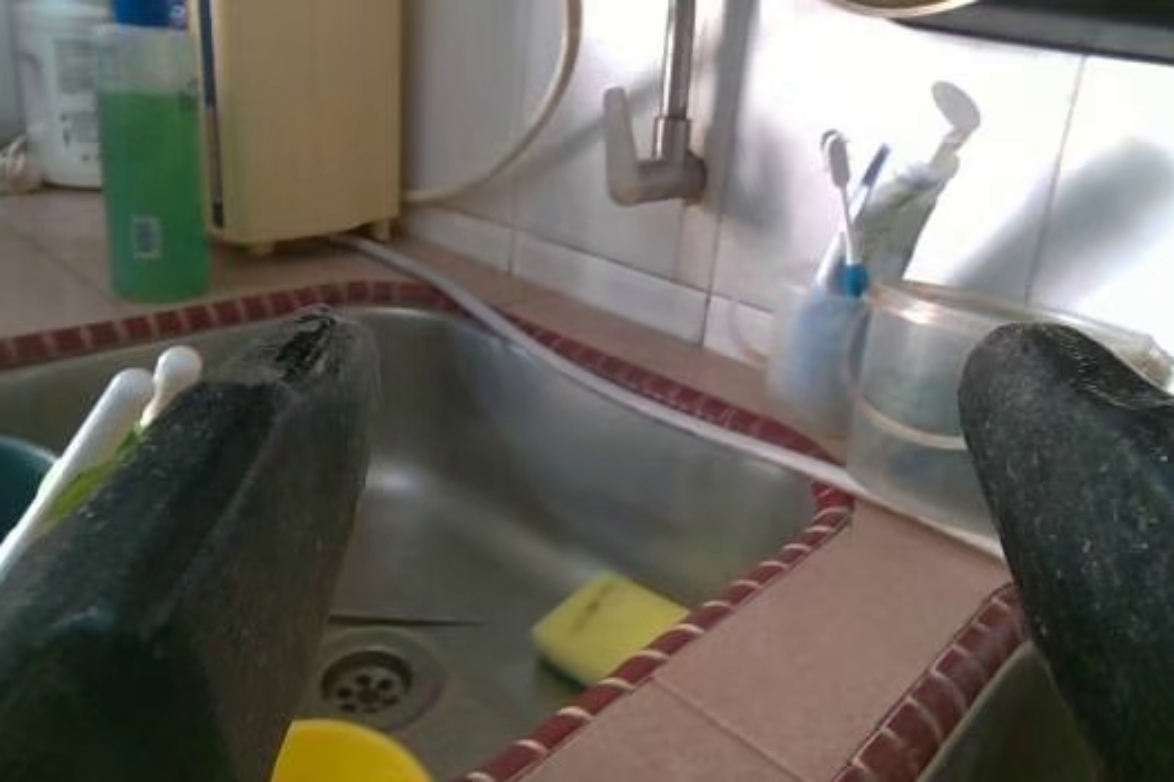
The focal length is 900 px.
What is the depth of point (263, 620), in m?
0.068
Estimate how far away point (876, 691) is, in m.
0.301
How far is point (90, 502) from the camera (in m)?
0.062
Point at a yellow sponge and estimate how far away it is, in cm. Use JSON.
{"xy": [609, 620], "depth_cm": 52.0}
